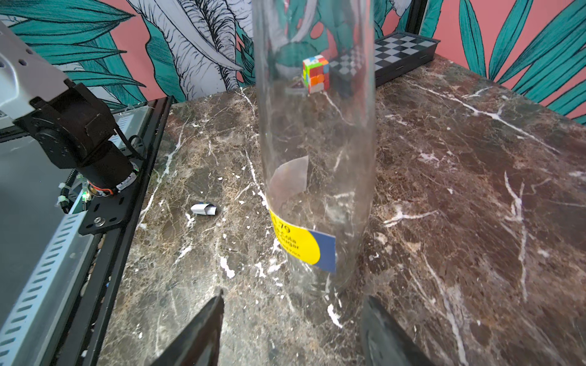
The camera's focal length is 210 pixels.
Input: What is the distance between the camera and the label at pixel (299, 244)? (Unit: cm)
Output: 15 centimeters or so.
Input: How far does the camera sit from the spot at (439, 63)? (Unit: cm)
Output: It's about 49 centimeters away.
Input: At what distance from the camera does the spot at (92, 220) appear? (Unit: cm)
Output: It's 32 centimeters away.
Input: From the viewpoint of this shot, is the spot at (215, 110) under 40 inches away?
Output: Yes
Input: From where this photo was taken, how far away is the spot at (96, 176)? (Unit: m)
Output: The spot at (96, 176) sits about 0.32 meters away.
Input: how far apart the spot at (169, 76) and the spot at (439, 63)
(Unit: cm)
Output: Somewhere around 68 centimeters.
